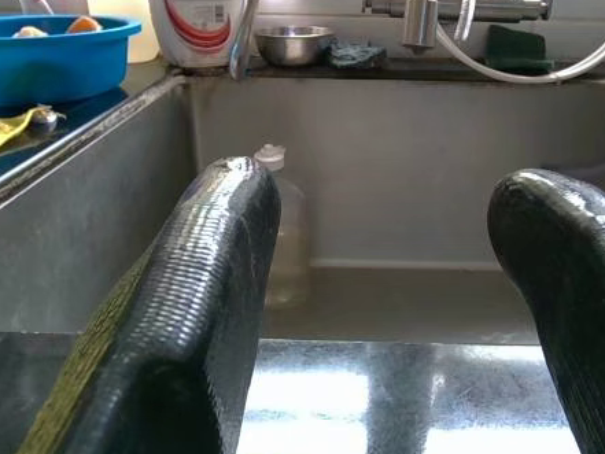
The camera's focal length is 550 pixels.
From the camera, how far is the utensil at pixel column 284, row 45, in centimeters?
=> About 55.5 cm.
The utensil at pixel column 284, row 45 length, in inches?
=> About 2.8 in.
